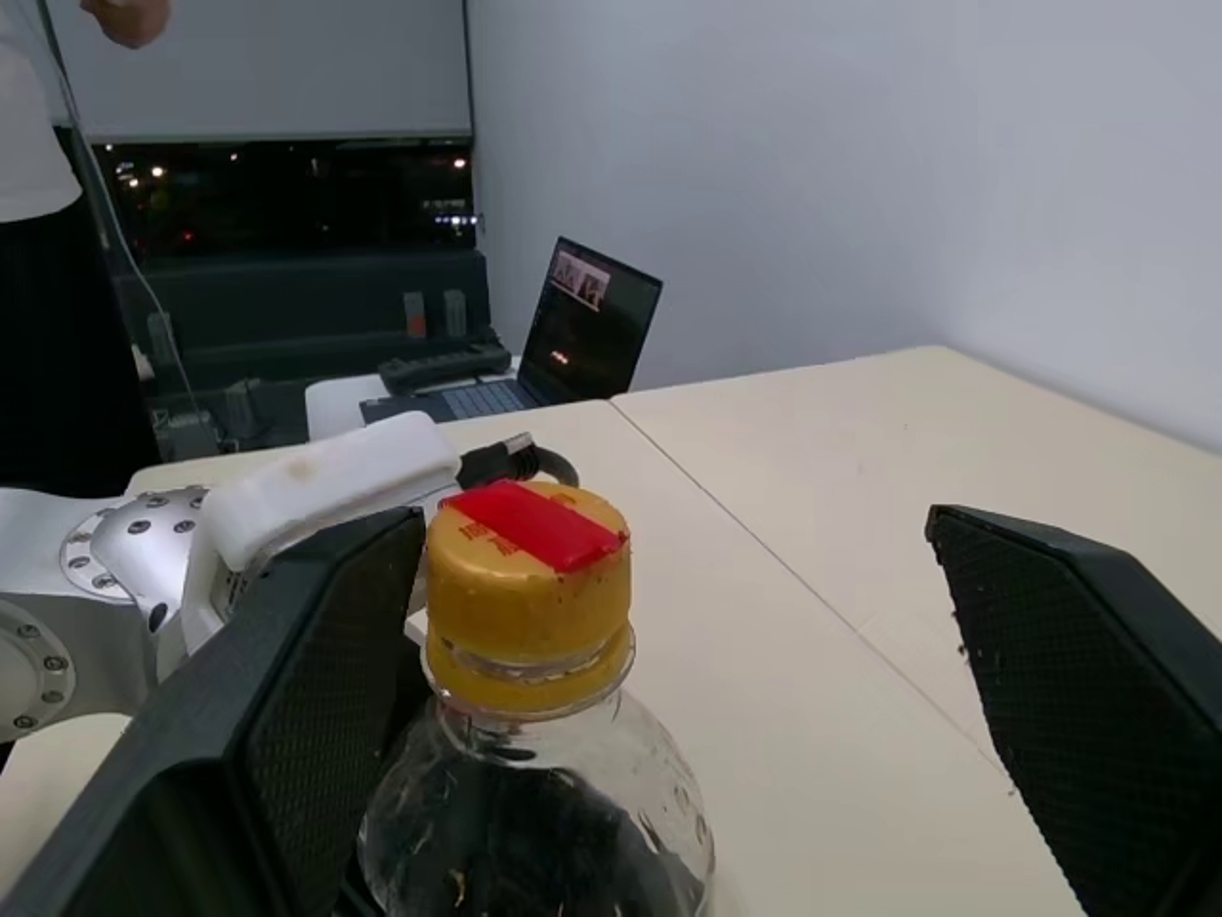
As the crow flies, the laptop at [587, 281] to the yellow cap at [527, 635] is 1088 mm.
The yellow cap is approximately 26 mm in width.
